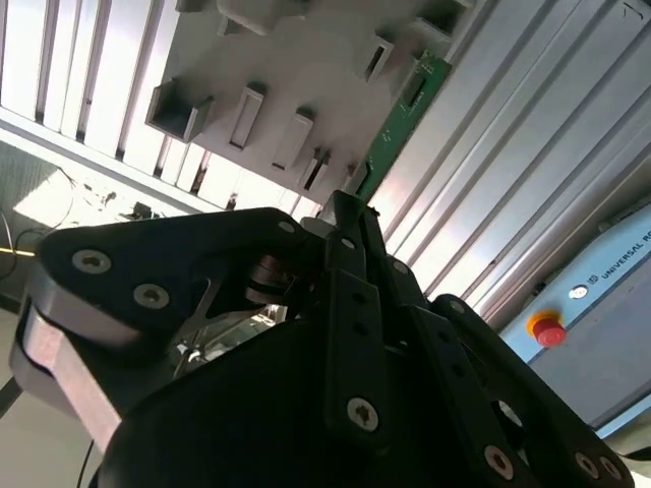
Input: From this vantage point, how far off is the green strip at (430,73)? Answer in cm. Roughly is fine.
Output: 15 centimeters.
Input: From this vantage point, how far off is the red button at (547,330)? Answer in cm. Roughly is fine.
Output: 40 centimeters.
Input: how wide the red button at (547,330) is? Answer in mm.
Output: 28 millimeters.
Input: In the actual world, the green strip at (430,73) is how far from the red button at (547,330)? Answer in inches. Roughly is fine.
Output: 14 inches.
